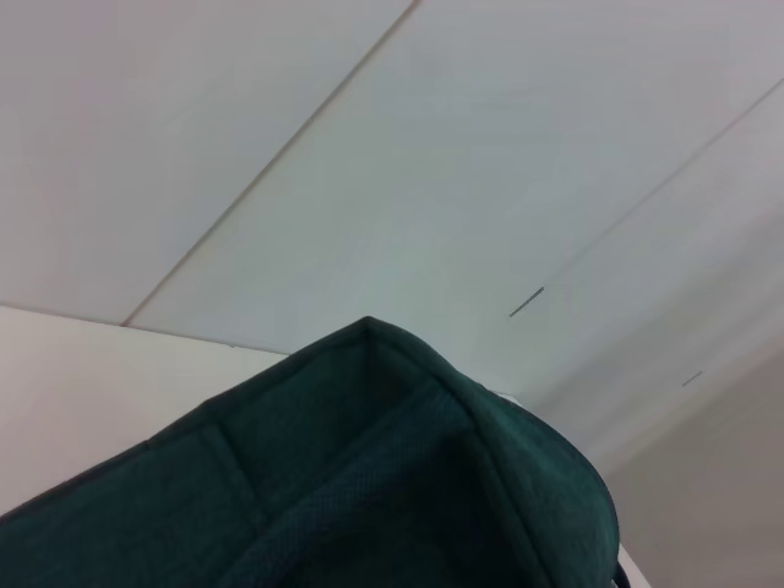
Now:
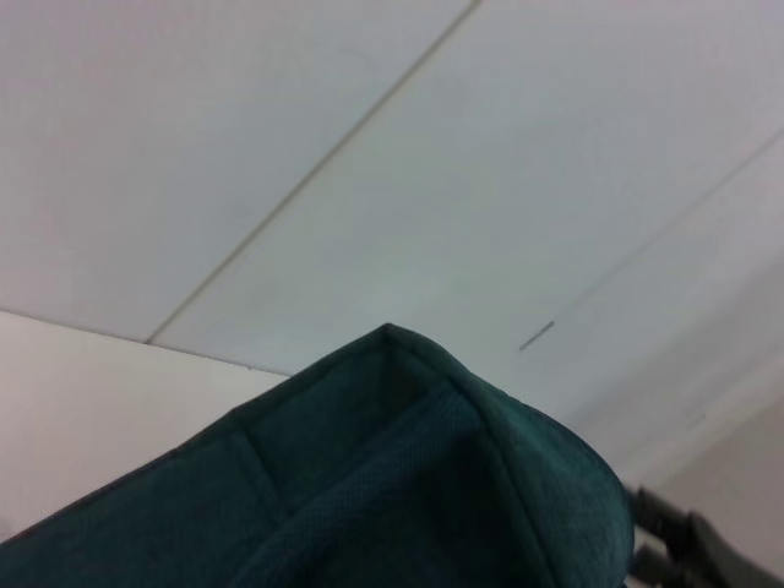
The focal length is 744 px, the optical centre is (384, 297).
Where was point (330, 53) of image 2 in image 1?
[295, 22]
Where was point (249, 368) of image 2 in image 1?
[231, 345]
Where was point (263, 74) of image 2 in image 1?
[226, 46]
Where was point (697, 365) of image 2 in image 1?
[690, 323]
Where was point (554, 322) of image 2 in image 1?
[543, 288]
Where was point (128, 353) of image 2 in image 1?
[103, 337]
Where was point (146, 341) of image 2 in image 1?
[123, 323]
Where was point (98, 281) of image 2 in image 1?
[67, 265]
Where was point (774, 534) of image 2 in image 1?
[769, 486]
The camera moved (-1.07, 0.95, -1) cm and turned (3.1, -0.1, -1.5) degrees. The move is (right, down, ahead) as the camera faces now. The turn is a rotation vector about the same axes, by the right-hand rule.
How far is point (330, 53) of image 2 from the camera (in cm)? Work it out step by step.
In image 1: (295, 22)
Lens distortion: small
Corrected for the turn = (295, 22) rotated by (-3.1, 0.1, 1.5) degrees = (305, 65)
Disparity in x = 305 - 330 = -25 px
Pixels from centre = 305 - 384 = -79 px
Depth = (focal length * move right - pixels from centre * move ahead) / disparity = (744 * (-1.07) - (-79) * (-1)) / (-25) = (-796.08 - 79) / (-25) = -875.08 / (-25) = 35.0 cm
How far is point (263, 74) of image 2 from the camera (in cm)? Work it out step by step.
In image 1: (226, 46)
Lens distortion: small
Corrected for the turn = (226, 46) rotated by (-3.1, 0.1, 1.5) degrees = (236, 86)
Disparity in x = 236 - 263 = -27 px
Pixels from centre = 236 - 384 = -148 px
Depth = (focal length * move right - pixels from centre * move ahead) / disparity = (744 * (-1.07) - (-148) * (-1)) / (-27) = (-796.08 - 148) / (-27) = -944.08 / (-27) = 35.0 cm
